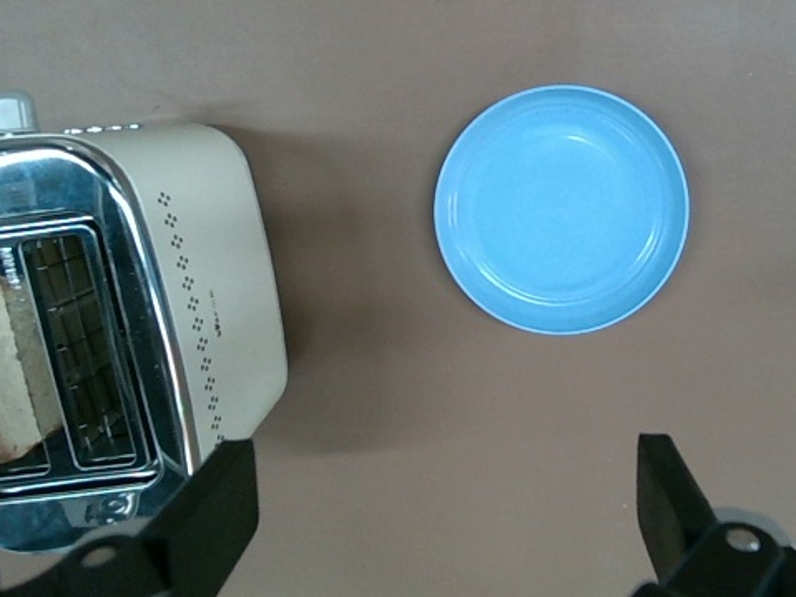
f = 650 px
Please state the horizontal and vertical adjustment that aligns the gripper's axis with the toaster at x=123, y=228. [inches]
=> 7.6 inches to the left, 1.3 inches up
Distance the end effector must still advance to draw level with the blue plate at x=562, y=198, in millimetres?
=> 356 millimetres
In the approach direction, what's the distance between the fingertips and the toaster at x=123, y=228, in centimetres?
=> 18.9 centimetres
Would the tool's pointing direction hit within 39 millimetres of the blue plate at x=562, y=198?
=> no
